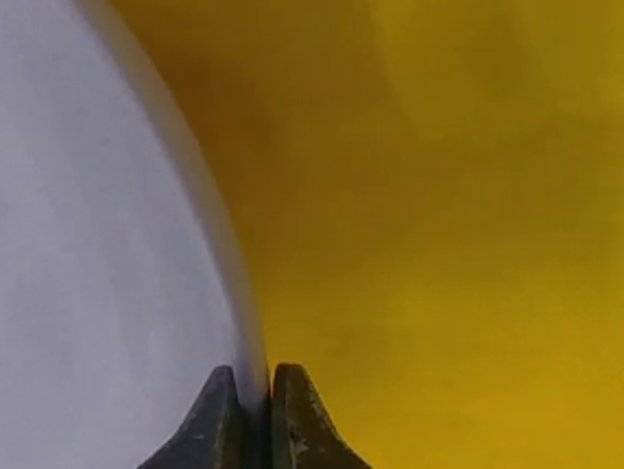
**Question:** point (x=417, y=435) further from lens than point (x=518, y=245)
Answer yes or no.
**Answer:** Yes.

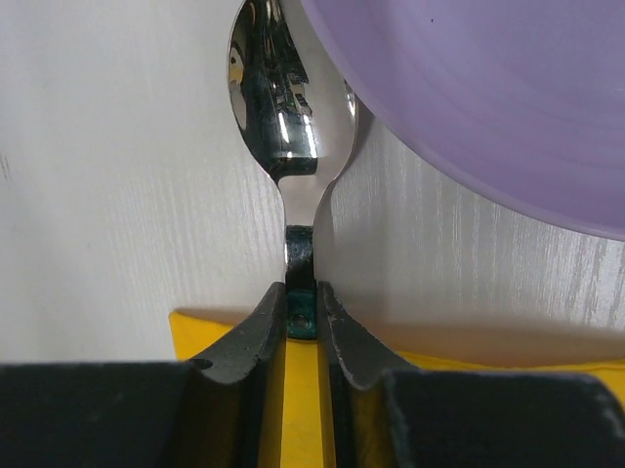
**Question:** the purple plate @ (x=488, y=107) further from lens than point (x=275, y=197)
Answer yes or no.
**Answer:** No.

